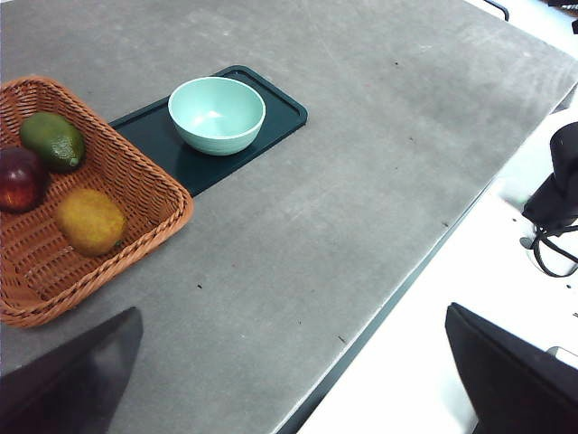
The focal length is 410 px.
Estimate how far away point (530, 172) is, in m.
0.614
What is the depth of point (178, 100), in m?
0.527
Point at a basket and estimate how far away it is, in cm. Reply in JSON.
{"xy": [172, 200], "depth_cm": 42.6}
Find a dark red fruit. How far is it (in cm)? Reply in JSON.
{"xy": [20, 177], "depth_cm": 41.2}
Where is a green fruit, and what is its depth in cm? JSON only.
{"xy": [52, 138], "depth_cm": 44.7}
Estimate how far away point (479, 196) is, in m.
0.573
